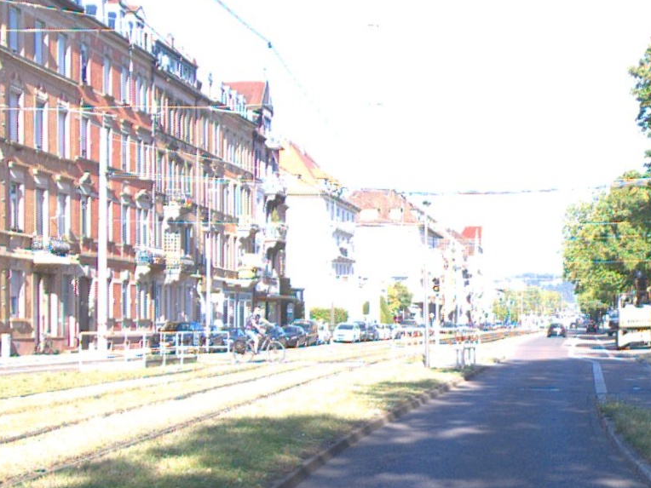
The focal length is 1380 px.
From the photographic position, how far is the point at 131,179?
253ft

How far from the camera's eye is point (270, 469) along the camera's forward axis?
42.4 ft

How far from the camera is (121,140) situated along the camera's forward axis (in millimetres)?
75606

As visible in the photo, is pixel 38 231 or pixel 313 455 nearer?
pixel 313 455

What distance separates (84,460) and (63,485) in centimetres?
207

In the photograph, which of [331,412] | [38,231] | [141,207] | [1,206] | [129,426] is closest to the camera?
[129,426]

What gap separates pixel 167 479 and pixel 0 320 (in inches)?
1954

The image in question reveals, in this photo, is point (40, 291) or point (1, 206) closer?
point (1, 206)

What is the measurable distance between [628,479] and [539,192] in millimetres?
46799

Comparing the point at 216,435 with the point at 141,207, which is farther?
the point at 141,207

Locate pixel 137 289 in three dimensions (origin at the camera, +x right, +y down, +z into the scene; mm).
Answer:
(-10406, 2483, 78397)

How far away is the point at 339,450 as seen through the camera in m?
16.1

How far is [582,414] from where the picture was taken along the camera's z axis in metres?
23.2

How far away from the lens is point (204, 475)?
1180 cm

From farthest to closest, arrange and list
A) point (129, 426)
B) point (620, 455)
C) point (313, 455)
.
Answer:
point (129, 426) > point (620, 455) > point (313, 455)

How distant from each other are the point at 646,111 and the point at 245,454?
58.7m

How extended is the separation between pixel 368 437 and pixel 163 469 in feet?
21.3

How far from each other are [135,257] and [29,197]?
1495cm

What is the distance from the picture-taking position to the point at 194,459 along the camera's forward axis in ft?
42.5

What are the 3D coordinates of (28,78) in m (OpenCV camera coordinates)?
(-13.14, -6.96, 63.66)

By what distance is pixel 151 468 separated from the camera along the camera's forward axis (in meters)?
11.9

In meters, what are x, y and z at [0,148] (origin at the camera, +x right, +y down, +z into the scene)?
(-13.52, -3.75, 59.80)

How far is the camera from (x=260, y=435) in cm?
1585
